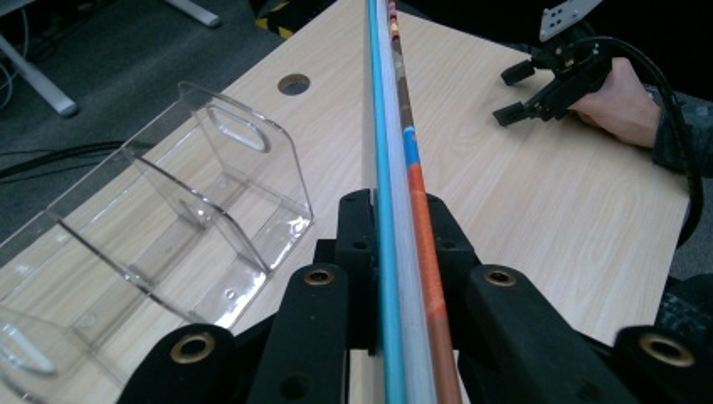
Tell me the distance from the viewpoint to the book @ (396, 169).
9.1 cm
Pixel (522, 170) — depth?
44.8 cm
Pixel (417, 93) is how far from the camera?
53.0 cm
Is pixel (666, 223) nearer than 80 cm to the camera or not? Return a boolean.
True
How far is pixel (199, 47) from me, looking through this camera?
169.2 cm
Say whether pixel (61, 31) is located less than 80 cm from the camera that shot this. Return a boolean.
False
